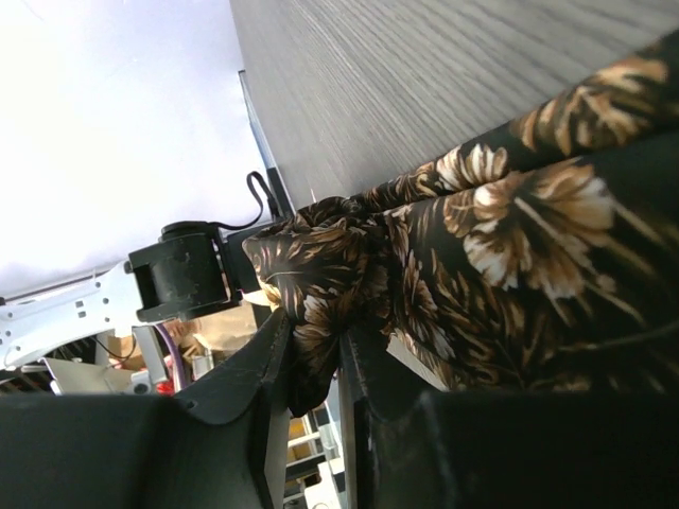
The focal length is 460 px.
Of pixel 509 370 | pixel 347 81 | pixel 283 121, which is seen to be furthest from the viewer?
pixel 283 121

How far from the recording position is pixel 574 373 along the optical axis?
61 millimetres

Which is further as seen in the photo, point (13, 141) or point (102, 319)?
point (13, 141)

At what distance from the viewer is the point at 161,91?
2.018 feet

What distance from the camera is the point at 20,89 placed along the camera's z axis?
21.71 inches

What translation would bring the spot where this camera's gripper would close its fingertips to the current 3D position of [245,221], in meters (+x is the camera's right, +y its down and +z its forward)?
(-0.162, -0.080, 0.679)

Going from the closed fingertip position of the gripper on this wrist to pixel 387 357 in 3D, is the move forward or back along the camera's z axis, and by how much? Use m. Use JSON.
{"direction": "back", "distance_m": 0.051}

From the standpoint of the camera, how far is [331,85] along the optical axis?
0.546ft

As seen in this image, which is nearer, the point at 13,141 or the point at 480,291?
the point at 480,291

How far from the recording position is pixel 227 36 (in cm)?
59.3

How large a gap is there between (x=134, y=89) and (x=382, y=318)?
605 millimetres

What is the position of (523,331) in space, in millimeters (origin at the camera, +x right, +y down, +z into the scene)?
(27, 11, 69)

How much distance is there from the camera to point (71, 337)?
0.429 metres

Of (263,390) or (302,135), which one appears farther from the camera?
(302,135)

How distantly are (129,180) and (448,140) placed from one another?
699mm

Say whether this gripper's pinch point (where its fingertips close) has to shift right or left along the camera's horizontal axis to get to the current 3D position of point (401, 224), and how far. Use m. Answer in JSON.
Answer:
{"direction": "right", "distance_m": 0.022}

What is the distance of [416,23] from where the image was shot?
8.9cm

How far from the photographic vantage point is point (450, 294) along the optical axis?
0.285 feet

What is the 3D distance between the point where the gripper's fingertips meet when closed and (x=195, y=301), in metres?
0.284

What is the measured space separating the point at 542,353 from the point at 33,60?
26.08 inches

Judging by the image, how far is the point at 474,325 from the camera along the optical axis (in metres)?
0.081

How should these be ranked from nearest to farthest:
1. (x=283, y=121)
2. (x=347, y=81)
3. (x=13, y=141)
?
(x=347, y=81), (x=283, y=121), (x=13, y=141)

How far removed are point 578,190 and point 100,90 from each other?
2.179ft

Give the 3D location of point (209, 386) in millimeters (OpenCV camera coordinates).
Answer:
(-23, 23, 80)

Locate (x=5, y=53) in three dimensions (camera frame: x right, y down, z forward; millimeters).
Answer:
(-390, -235, 520)

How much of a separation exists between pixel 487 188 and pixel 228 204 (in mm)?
755

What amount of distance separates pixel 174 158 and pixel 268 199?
27.0 cm
